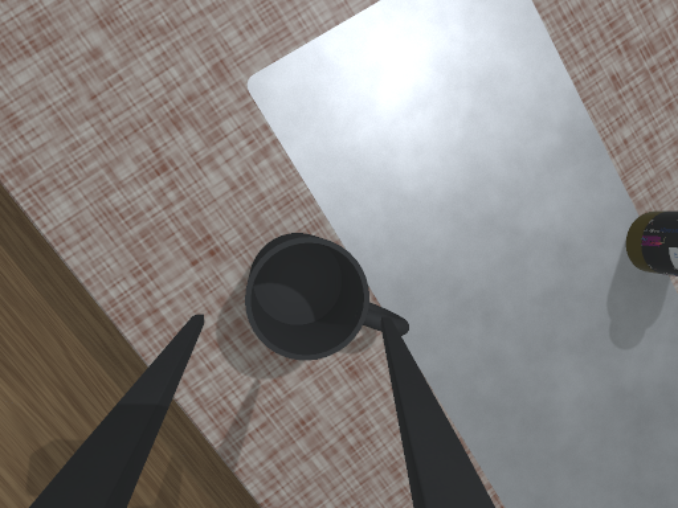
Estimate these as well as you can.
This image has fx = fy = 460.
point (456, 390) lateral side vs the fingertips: right
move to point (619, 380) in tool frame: 24.2cm right, 15.4cm down, 15.3cm forward
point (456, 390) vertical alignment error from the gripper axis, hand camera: 14.7cm down
